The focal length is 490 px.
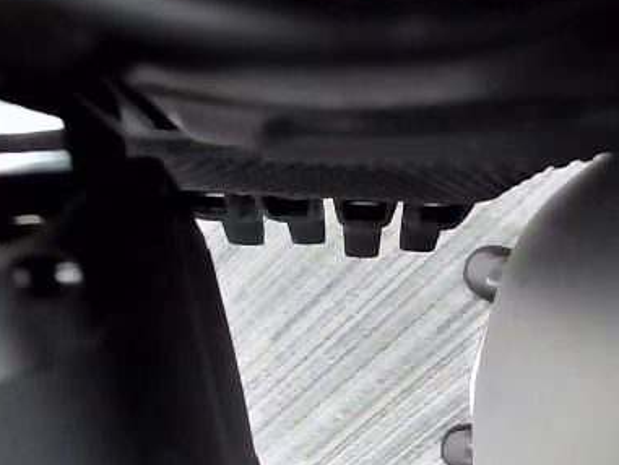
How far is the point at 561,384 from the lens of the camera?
0.06 meters

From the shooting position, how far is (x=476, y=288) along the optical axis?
1.720 feet

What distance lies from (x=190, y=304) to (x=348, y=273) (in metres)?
0.52

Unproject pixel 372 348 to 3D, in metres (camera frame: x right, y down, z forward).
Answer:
(0.075, 0.138, 0.569)

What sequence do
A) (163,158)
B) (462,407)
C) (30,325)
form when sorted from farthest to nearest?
(462,407) → (163,158) → (30,325)

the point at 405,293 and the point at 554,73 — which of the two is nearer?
the point at 554,73

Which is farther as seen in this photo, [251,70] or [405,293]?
[405,293]

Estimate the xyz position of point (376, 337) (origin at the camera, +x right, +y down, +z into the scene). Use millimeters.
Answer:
(78, 124, 566)

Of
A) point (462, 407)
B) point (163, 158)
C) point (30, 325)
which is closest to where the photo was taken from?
point (30, 325)

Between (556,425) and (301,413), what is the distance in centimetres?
58.3

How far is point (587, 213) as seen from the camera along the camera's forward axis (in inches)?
2.70

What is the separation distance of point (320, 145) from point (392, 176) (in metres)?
0.01

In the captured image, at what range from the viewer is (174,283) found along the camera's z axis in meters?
0.06

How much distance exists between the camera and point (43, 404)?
0.05 meters

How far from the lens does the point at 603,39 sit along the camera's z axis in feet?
0.16

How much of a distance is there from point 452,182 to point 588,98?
0.02 metres

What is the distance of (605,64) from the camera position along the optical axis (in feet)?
0.17

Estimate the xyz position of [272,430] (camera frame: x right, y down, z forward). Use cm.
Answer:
(-4.7, 25.2, 61.9)

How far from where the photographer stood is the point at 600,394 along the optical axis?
55 mm

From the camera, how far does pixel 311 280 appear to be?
586 millimetres

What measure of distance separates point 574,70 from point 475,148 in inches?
0.56

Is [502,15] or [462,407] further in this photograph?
[462,407]
